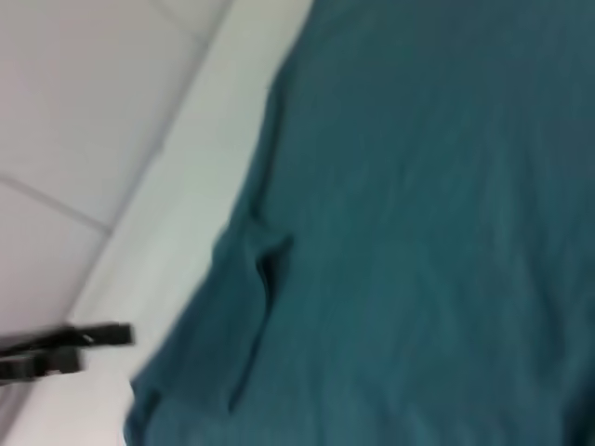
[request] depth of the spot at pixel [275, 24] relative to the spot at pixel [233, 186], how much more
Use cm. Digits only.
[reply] 16.0
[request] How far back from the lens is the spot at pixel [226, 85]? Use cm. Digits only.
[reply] 87.0
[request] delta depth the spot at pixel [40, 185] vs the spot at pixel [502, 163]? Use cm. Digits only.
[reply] 45.0
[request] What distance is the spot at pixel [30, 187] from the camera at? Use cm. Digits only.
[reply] 83.5
